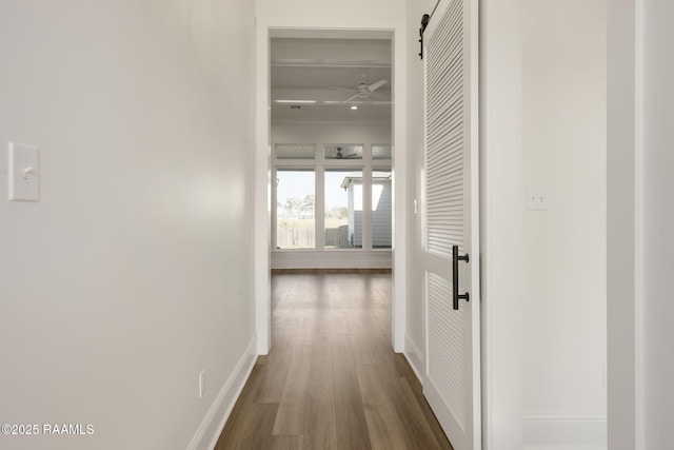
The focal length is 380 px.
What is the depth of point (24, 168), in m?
0.74
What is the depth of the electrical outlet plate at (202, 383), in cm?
182.2
